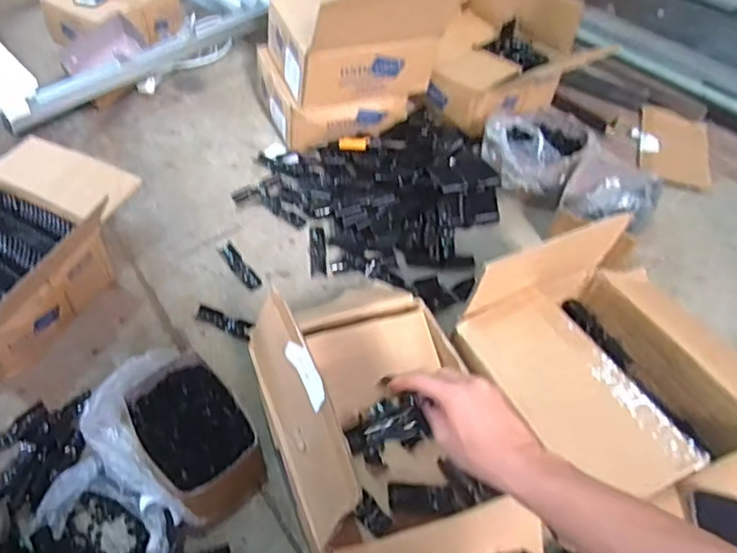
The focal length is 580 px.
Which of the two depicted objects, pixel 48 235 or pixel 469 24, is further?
pixel 469 24

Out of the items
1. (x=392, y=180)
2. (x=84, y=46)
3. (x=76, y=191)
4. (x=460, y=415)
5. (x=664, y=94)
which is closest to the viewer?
(x=460, y=415)

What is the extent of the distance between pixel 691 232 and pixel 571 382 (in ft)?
2.170

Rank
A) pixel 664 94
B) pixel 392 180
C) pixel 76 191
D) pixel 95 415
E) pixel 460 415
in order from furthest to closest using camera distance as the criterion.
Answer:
1. pixel 664 94
2. pixel 392 180
3. pixel 76 191
4. pixel 95 415
5. pixel 460 415

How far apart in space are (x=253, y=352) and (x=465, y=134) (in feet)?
2.664

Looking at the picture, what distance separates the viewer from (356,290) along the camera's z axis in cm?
106.5

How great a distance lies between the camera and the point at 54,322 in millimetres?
934

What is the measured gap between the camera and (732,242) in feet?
4.243

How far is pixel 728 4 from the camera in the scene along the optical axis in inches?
73.69

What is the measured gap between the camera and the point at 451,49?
57.16 inches

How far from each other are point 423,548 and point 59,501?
0.502 metres

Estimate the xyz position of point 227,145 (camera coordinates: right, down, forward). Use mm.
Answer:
(-347, -321, 1371)

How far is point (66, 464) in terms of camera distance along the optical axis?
81.7 cm

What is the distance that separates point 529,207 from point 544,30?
47.6cm

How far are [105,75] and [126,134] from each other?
151mm

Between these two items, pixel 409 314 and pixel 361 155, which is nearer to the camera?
pixel 409 314

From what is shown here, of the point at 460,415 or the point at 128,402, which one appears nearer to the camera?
the point at 460,415

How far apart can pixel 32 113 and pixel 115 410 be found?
0.743m

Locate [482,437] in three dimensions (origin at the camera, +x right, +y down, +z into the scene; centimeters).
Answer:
(9.8, 14.5, 56.1)

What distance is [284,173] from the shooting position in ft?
4.263

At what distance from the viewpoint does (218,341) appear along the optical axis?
1.009 meters

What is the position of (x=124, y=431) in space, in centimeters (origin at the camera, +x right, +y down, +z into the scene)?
(-36.4, 23.2, 82.3)

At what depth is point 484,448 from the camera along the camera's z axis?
0.557m
